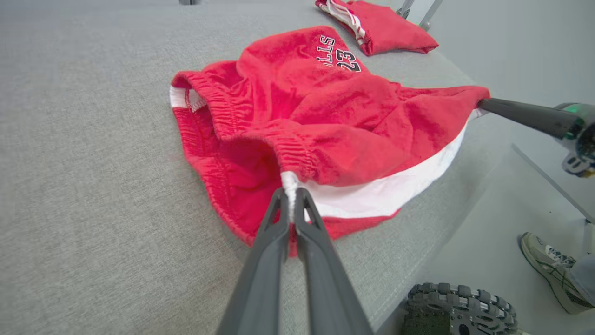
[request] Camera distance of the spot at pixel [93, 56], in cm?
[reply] Approximately 22.6 centimetres.
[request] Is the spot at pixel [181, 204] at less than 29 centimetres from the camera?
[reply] Yes
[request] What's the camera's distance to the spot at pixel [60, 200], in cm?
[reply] The spot at pixel [60, 200] sits about 15.1 centimetres away.
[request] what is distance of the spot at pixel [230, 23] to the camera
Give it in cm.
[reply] 32.6 centimetres from the camera.
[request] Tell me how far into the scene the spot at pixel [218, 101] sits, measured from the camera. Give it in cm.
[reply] About 17.6 centimetres.
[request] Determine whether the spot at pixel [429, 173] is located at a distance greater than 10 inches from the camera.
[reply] No
